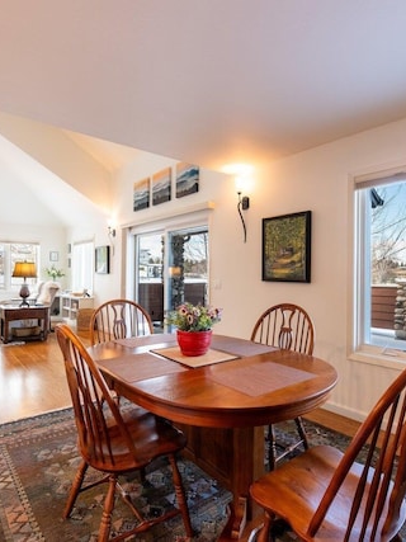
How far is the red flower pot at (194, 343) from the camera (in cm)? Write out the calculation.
Opposite edges: (176, 340), (211, 340)
Physical span ≈ 19.4 cm
Span in the image = 211 - 176 = 35 px
Focal length ≈ 340 px
Distance from the camera = focal length × physical span / span in the image = 340 × 19.4 / 35 = 188.5 cm
